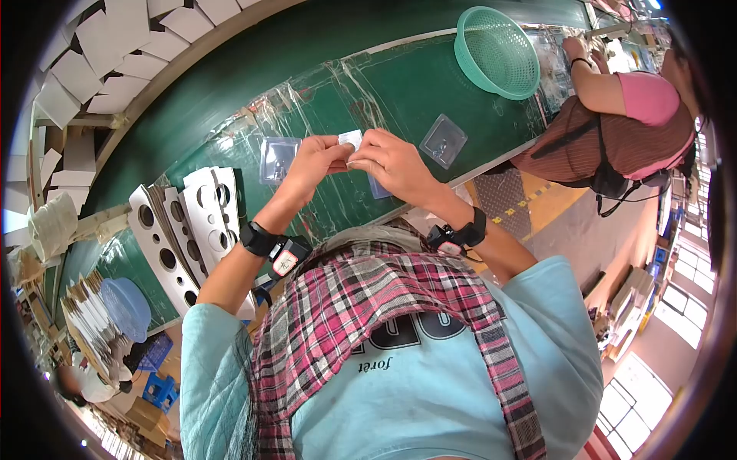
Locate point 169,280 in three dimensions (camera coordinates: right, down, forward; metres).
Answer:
(-0.448, 0.138, 0.393)

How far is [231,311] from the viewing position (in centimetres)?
28.3

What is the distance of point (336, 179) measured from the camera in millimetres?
546

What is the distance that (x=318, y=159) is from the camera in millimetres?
283

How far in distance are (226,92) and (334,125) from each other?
29.6 centimetres

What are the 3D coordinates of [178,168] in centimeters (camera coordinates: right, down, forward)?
(-49.1, -13.9, 47.1)

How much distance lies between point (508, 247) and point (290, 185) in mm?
315

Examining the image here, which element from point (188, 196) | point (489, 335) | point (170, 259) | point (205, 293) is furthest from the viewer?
point (188, 196)

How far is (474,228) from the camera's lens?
300 millimetres

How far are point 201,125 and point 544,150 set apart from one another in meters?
0.986

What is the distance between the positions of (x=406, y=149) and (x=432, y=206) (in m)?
0.083

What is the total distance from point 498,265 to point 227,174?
1.920ft

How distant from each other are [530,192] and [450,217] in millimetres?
1573

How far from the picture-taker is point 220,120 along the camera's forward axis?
461 millimetres

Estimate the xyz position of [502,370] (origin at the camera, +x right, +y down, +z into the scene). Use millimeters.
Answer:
(108, 118, 135)

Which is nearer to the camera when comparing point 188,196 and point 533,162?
point 188,196

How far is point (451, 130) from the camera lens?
1.779ft

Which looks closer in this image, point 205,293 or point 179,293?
point 205,293

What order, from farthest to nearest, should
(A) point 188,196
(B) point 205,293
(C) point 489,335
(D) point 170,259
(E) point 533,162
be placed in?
(E) point 533,162 > (A) point 188,196 > (D) point 170,259 > (B) point 205,293 > (C) point 489,335

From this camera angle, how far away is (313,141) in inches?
11.53

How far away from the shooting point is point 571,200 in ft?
4.806

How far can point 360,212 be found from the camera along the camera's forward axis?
57.7 centimetres

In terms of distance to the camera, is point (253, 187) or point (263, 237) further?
point (253, 187)
